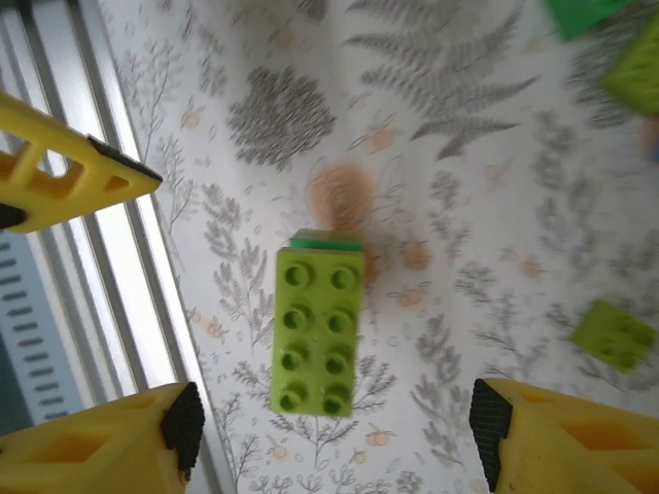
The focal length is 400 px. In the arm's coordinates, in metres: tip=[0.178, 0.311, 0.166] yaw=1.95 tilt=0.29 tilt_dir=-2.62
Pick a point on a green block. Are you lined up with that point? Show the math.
Green block: pixel (319, 282)
Going straight down, the gripper lands at: (341, 326)
Offset right in the image ≈ -0.007 m
Offset up in the image ≈ 0.015 m
Image right, in the arm's axes = (cos(yaw), sin(yaw)) = (cos(1.95), sin(1.95)) = (-0.370, 0.929)
Image up, in the arm's axes = (-sin(yaw), cos(yaw)) = (-0.929, -0.370)
Move = offset right × image right + offset up × image up = -0.007 × (-0.370, 0.929) + 0.015 × (-0.929, -0.370) = (-0.011, -0.012) m
Goal = tip + move = (0.178, 0.311) + (-0.011, -0.012) = (0.167, 0.299) m
Distance to move = √((-0.011)² + (-0.012)²) = 0.016 m
Lined up (within 0.02 m)? 0.016 < 0.02, so yes
